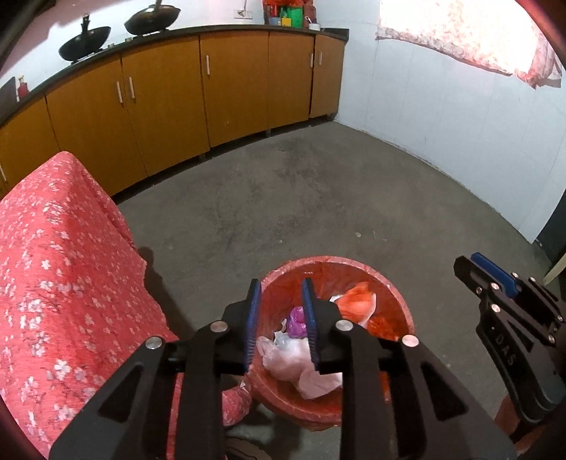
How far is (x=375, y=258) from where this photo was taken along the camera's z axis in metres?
0.73

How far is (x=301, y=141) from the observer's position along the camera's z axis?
1377 millimetres

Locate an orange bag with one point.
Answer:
(357, 301)

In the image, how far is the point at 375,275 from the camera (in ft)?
1.19

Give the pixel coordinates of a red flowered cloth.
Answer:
[60, 269]

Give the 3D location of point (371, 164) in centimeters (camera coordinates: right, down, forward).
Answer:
(53.9, -39.9, 120.7)

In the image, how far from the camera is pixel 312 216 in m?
0.88

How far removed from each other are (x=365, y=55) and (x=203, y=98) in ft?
4.10

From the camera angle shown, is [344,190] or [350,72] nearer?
[344,190]

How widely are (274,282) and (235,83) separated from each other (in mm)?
1108

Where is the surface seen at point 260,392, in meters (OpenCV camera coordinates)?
(-0.030, 0.216, 0.231)

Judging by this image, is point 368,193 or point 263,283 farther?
point 368,193

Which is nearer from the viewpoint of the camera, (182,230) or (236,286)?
(236,286)

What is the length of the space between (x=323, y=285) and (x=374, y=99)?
5.230ft

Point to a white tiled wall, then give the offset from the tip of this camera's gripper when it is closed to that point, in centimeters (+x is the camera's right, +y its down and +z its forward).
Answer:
(442, 120), offset (109.0, -78.2, 92.4)

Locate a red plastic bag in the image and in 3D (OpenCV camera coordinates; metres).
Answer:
(396, 297), at (0.198, 0.118, 0.331)

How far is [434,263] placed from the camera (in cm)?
71.2

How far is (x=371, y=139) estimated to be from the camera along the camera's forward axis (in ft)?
4.88

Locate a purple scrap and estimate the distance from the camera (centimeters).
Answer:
(296, 320), 41.1 centimeters

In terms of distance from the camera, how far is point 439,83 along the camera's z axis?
35.79 inches

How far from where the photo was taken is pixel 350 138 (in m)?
1.47

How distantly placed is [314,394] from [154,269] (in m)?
0.66
